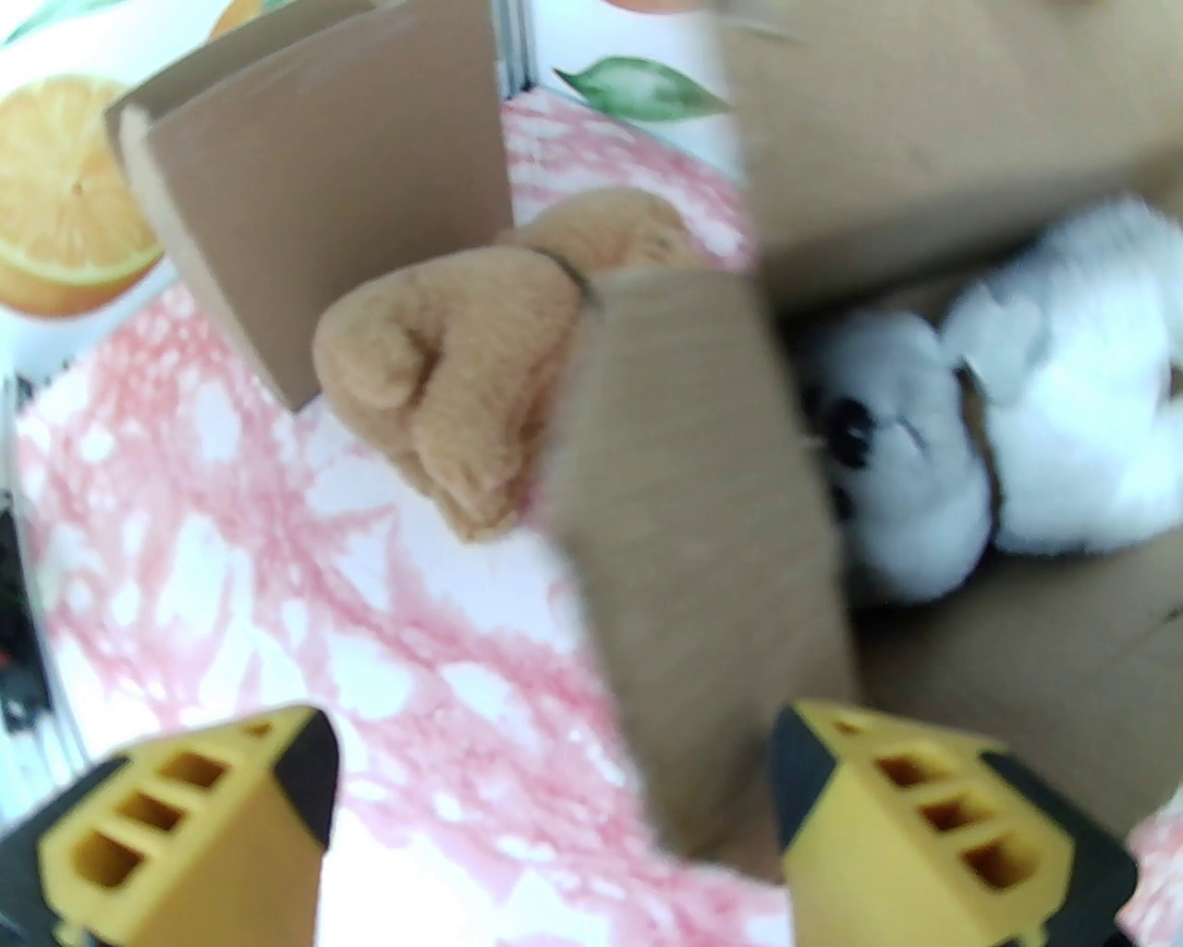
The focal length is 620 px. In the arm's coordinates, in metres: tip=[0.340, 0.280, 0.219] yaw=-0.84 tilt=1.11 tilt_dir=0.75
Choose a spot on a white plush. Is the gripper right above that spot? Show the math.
White plush: at (971, 435)
Spot straight below the gripper: (583, 803)
Gap right in the picture ≈ 0.131 m
Gap up in the picture ≈ 0.085 m
Picture right, in the arm's axes = (cos(yaw), sin(yaw)) = (cos(-0.84), sin(-0.84)) = (0.667, -0.745)
Picture up, in the arm's axes = (-sin(yaw), cos(yaw)) = (0.745, 0.667)
Move = gap right × picture right + gap up × picture up = 0.131 × (0.667, -0.745) + 0.085 × (0.745, 0.667) = (0.151, -0.041) m
New position = tip + move = (0.340, 0.280) + (0.151, -0.041) = (0.491, 0.239) m
Distance to move = √(0.151² + (-0.041)²) = 0.156 m
Lined up (within 0.02 m)? 0.156 ≥ 0.02, so no
